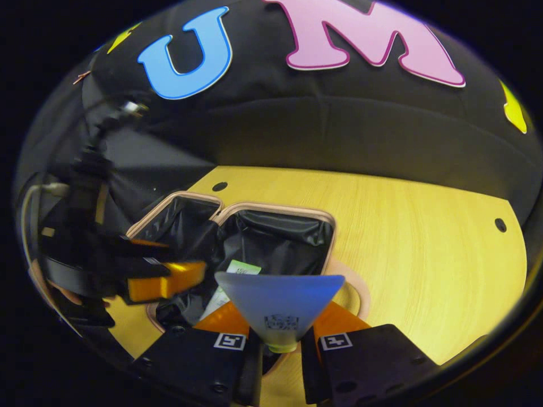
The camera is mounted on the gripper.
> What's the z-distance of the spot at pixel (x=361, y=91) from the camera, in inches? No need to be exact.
Maybe 10 in.
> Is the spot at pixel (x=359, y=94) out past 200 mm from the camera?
yes
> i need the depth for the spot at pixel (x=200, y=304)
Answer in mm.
That's 252 mm.
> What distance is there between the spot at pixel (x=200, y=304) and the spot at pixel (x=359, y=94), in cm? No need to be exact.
Roughly 53 cm.
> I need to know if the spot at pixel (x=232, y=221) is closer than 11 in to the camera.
no
